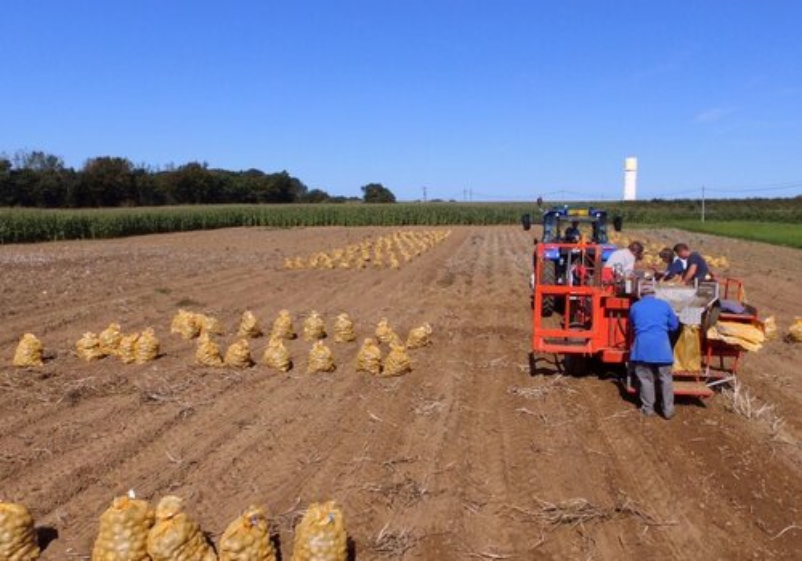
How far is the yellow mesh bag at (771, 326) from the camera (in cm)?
1165.6
